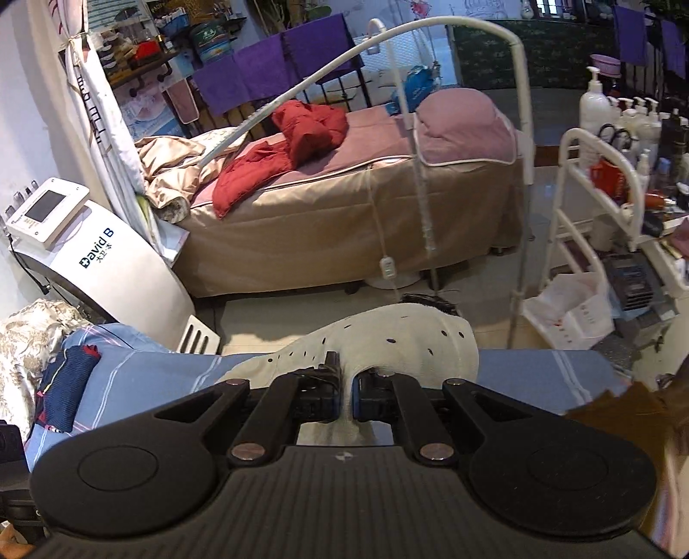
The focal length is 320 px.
Prompt: Please tell me the depth of the massage bed at (344, 214) as seen from the camera.
Response: about 39.0 inches

